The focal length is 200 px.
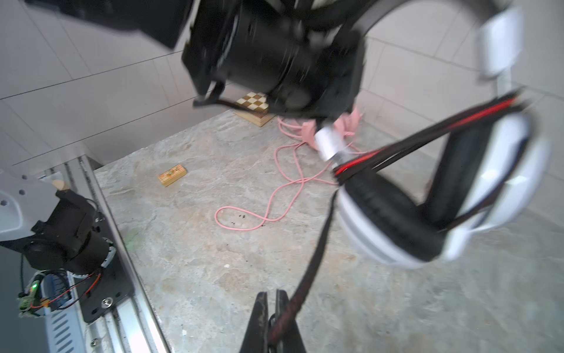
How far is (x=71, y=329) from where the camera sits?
0.307 metres

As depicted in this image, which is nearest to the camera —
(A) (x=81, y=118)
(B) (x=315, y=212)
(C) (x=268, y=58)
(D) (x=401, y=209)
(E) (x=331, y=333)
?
(C) (x=268, y=58)

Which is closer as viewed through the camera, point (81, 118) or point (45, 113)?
point (45, 113)

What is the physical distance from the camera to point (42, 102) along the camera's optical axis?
43.1 centimetres

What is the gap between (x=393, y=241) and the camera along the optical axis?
15.7cm

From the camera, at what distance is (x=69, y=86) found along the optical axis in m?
0.444

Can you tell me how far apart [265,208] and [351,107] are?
0.302 meters

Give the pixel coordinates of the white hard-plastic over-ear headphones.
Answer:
(513, 183)

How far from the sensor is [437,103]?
1.677ft

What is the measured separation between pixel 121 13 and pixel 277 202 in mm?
388

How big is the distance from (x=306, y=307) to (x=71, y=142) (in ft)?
2.174

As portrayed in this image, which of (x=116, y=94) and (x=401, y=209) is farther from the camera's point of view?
(x=116, y=94)

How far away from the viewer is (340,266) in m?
0.375

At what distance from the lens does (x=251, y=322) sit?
0.240 ft

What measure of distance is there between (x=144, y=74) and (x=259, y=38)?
1.807ft

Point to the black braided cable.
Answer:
[315, 259]

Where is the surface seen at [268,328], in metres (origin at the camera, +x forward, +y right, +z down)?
(0.075, -0.001, 0.049)

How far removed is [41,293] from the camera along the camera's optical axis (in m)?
0.325

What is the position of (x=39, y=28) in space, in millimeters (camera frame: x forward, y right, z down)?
(376, -437, -287)
